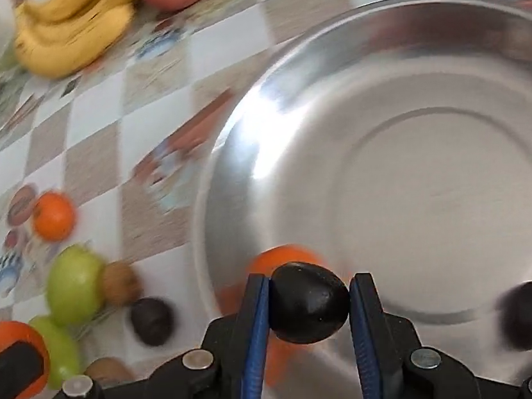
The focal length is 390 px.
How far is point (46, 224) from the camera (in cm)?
23.1
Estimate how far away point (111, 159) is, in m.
0.265
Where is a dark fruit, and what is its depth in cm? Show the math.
Location: (311, 303)
Endpoints: (309, 263), (309, 344)
Span in pixels = 344 − 263 = 81 px
Actual span ≈ 2.5 cm
Distance = focal length × actual span ÷ span in pixels = 390 × 2.5 ÷ 81 = 12.0 cm
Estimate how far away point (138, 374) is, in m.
0.186
